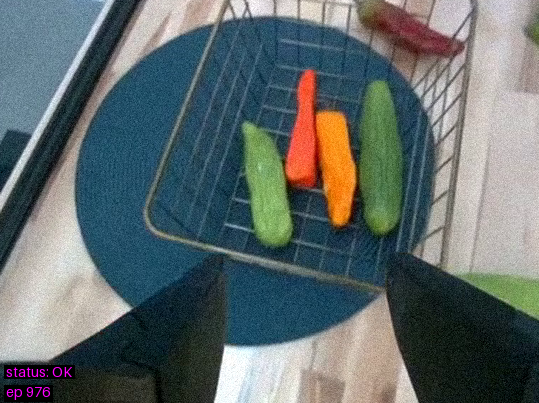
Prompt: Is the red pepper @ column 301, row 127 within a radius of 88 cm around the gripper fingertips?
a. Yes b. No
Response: a. Yes

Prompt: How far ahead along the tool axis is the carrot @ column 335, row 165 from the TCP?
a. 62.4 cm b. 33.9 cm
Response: b. 33.9 cm

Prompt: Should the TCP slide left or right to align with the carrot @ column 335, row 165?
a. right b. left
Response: a. right

